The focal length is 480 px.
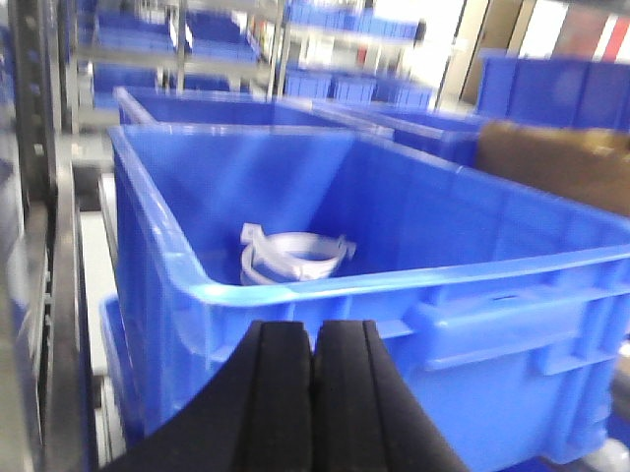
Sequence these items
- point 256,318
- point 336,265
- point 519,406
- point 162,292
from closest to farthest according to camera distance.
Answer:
point 256,318 < point 162,292 < point 519,406 < point 336,265

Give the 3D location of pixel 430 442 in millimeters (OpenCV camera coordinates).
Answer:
(19, 33, 72)

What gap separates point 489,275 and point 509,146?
53.1 cm

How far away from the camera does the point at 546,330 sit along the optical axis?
271mm

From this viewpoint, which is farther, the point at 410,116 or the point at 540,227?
the point at 410,116

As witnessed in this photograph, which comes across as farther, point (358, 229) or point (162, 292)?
point (358, 229)

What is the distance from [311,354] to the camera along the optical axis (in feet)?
0.327

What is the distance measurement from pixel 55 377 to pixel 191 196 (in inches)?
10.80

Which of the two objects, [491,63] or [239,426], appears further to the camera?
[491,63]

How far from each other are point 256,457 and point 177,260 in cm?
16.6

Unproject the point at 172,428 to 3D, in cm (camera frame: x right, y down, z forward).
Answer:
(-1.9, 3.2, 7.3)

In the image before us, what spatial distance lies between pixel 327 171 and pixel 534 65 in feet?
2.391

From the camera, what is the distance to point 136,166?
1.220 ft

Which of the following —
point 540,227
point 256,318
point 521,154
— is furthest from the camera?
point 521,154

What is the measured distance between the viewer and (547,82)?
1.094m

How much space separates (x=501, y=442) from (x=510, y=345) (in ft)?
0.342

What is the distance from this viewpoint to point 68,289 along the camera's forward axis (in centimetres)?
50.7

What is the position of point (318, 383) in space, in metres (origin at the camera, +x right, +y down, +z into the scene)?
(0.003, 0.031, 0.089)

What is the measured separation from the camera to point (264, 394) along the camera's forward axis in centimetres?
8.5

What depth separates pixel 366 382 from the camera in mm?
86

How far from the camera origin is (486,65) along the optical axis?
1224mm

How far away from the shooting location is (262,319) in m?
0.213

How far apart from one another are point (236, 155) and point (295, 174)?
0.087m
